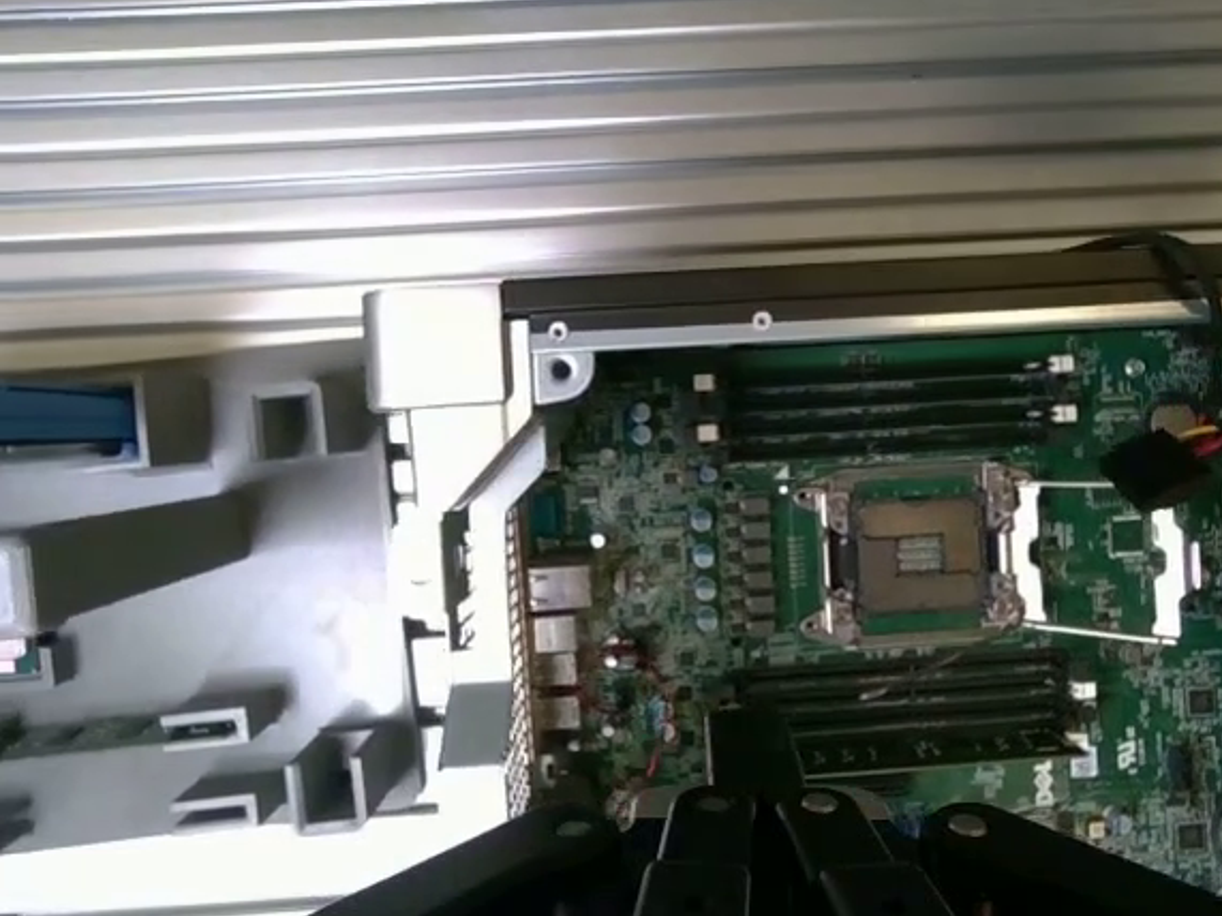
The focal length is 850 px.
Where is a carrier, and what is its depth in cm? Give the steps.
Location: (67, 420)
Edge pixels: (71, 451), (72, 383)
Size in the image = √((72 - 71)² + (451 - 383)²) = 68 px
Real size ≈ 2.5 cm
Depth = focal length × real size / size in the image = 850 × 2.5 / 68 = 31.2 cm
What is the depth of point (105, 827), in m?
0.357
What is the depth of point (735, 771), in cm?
12.1
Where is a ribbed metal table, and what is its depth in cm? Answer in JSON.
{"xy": [640, 86], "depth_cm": 37.8}
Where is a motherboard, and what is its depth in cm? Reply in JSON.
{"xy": [899, 536], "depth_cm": 36.0}
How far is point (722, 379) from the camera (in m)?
0.351
